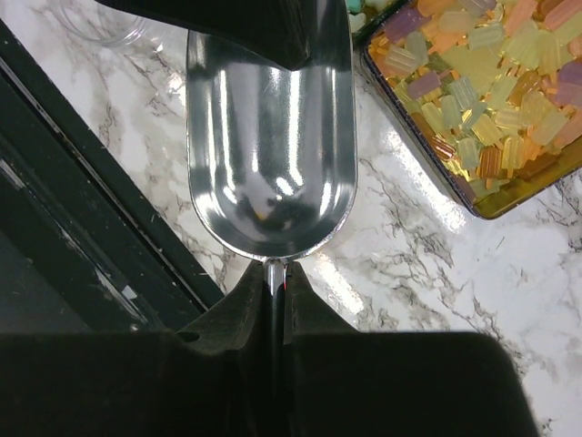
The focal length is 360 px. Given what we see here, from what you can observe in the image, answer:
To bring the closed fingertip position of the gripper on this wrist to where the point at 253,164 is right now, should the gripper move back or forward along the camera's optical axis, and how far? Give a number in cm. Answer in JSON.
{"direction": "back", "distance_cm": 2.0}

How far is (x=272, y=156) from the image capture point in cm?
13.0

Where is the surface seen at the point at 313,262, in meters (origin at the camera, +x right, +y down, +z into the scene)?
(0.020, 0.042, 0.358)

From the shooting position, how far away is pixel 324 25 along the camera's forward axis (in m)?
0.129

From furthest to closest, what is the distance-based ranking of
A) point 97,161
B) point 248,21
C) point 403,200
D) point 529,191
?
1. point 97,161
2. point 403,200
3. point 529,191
4. point 248,21

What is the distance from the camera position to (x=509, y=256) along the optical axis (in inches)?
13.12

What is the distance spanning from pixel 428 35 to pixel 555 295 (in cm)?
26.7

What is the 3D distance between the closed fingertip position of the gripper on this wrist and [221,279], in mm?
241

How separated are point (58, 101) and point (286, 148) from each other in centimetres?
33.2

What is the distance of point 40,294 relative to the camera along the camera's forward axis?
405mm

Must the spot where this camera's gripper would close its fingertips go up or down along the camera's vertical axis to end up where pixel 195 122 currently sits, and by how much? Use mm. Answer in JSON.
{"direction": "up", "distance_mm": 53}

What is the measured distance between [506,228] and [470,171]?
6.7 cm

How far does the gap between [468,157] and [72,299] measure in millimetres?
437

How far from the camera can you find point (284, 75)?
0.130 meters

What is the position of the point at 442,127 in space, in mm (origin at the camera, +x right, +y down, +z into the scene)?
(127, -79, 302)

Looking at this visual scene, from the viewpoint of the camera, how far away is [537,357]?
0.355 m

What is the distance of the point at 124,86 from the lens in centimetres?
33.7

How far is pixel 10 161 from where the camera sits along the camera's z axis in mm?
370

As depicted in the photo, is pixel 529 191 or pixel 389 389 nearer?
pixel 389 389

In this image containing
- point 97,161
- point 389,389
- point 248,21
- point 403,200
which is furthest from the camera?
point 97,161

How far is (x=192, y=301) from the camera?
389 mm

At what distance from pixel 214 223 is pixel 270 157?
3.1 centimetres

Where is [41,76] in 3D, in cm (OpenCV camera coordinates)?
(-24.7, -14.1, 34.6)

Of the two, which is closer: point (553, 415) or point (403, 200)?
point (403, 200)

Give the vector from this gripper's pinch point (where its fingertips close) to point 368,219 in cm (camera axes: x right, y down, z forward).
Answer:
(7.8, -2.0, 19.2)

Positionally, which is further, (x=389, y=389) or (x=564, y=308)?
(x=564, y=308)

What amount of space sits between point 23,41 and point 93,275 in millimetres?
240
